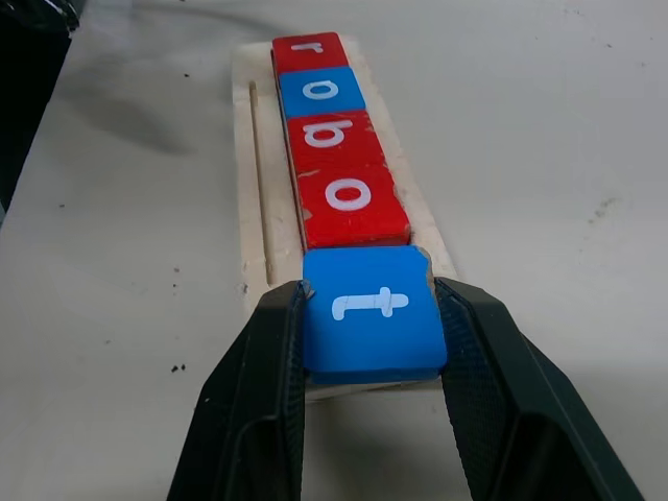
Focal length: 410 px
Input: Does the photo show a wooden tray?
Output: yes
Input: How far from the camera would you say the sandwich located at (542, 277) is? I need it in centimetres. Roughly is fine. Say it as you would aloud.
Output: not found
